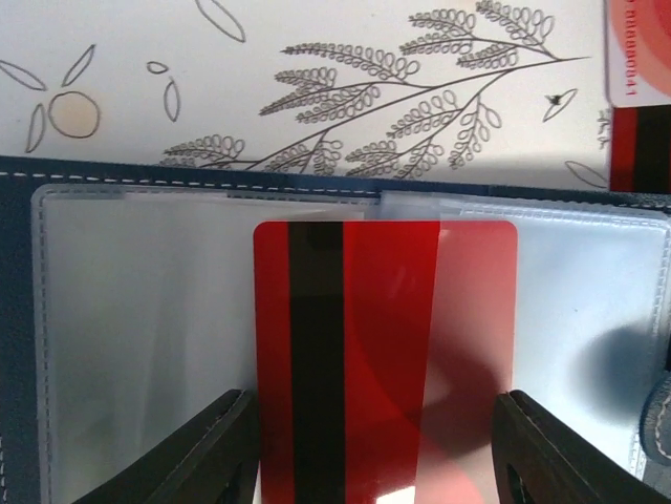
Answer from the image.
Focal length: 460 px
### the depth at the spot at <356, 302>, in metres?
0.092 m

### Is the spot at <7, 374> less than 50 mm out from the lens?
no

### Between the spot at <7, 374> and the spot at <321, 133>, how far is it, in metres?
0.080 m

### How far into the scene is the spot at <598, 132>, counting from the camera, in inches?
4.2 in

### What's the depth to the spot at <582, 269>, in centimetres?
9.4 cm

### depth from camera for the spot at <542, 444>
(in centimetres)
6.4 cm

